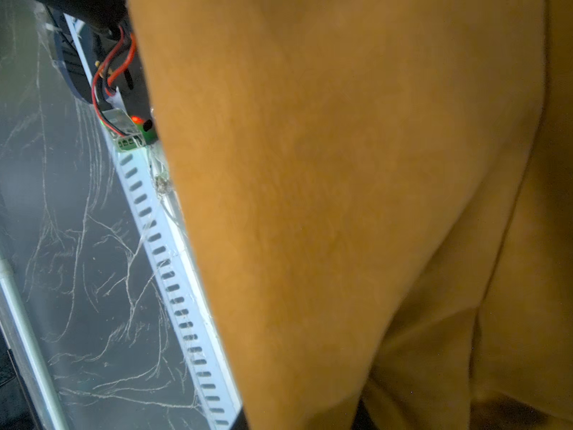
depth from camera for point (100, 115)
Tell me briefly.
15.5 centimeters, roughly.
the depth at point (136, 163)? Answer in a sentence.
The depth is 21.2 centimeters.
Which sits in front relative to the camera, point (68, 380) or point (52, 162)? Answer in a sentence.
The nearer one is point (52, 162).
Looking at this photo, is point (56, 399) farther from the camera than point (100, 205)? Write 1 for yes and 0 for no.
1
